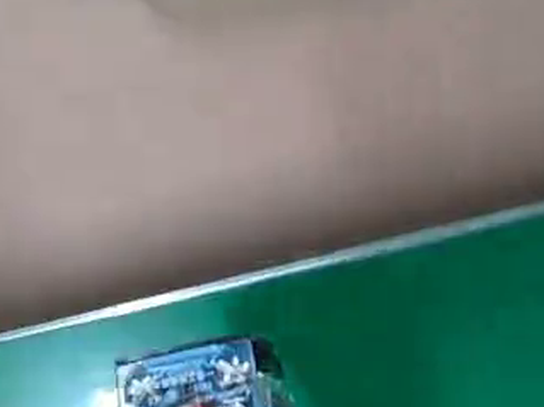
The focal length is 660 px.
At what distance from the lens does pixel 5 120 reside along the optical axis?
285mm

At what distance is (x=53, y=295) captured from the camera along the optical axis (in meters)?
0.28

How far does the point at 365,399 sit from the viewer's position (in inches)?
7.83

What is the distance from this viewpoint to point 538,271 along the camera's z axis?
0.19 metres

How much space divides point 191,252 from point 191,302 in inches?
2.89

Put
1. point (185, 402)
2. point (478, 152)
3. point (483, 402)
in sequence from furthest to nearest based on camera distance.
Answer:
point (478, 152)
point (483, 402)
point (185, 402)

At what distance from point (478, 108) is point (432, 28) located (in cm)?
3.6

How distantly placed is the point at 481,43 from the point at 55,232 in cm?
19.2

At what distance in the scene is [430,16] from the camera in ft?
0.86

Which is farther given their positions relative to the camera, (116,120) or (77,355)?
(116,120)

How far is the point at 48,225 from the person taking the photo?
28.4 centimetres

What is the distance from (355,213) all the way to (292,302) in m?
0.08

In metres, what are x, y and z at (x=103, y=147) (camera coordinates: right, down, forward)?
(-0.072, -0.024, 0.280)

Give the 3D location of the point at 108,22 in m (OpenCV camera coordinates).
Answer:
(-0.069, -0.076, 0.278)

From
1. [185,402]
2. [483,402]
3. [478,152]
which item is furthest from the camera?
[478,152]

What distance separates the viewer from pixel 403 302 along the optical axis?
197mm

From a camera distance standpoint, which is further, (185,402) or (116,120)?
(116,120)

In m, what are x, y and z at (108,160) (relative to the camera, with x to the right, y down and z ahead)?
(-0.070, -0.018, 0.280)

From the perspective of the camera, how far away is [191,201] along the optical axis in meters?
0.28

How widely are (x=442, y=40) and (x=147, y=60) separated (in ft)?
0.39

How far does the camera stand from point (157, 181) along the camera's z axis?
0.28 meters

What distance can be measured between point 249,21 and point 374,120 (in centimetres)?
6.5

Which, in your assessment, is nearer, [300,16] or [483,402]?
[483,402]
